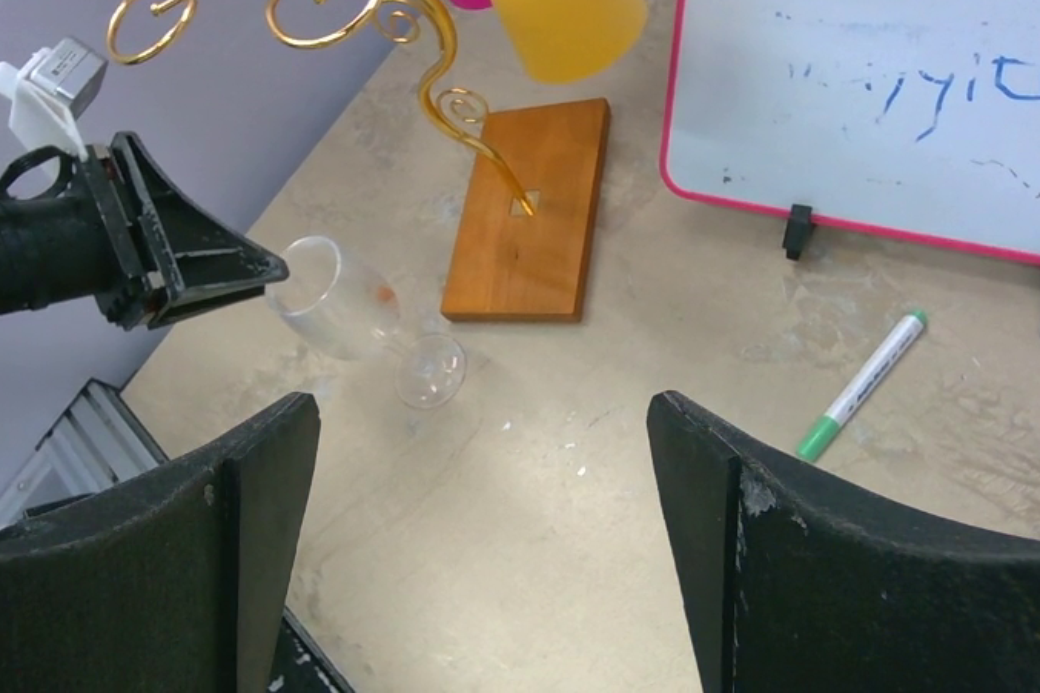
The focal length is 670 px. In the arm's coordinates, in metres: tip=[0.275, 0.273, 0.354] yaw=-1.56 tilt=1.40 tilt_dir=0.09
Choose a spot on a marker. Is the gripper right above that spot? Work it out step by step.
Marker: pixel (913, 323)
Going straight down, the gripper lands at: (702, 586)
Gap right in the image ≈ 0.157 m
Gap up in the image ≈ 0.149 m
Image right, in the arm's axes = (cos(yaw), sin(yaw)) = (cos(-1.56), sin(-1.56)) = (0.011, -1.000)
Image up, in the arm's axes = (-sin(yaw), cos(yaw)) = (1.000, 0.011)
Move = gap right × image right + gap up × image up = 0.157 × (0.011, -1.000) + 0.149 × (1.000, 0.011) = (0.151, -0.155) m
Goal = tip + move = (0.275, 0.273) + (0.151, -0.155) = (0.426, 0.118) m
Length of the move = √(0.151² + (-0.155)²) = 0.216 m
Lined up (within 0.02 m)? 0.216 ≥ 0.02, so no
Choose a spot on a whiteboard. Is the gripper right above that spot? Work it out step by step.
Whiteboard: pixel (899, 92)
Going straight down, the gripper lands at: (702, 586)
Gap right in the image ≈ 0.170 m
Gap up in the image ≈ 0.261 m
Image right, in the arm's axes = (cos(yaw), sin(yaw)) = (cos(-1.56), sin(-1.56)) = (0.011, -1.000)
Image up, in the arm's axes = (-sin(yaw), cos(yaw)) = (1.000, 0.011)
Move = gap right × image right + gap up × image up = 0.170 × (0.011, -1.000) + 0.261 × (1.000, 0.011) = (0.263, -0.167) m
Goal = tip + move = (0.275, 0.273) + (0.263, -0.167) = (0.538, 0.106) m
Length of the move = √(0.263² + (-0.167)²) = 0.312 m
Lined up (within 0.02 m)? 0.312 ≥ 0.02, so no
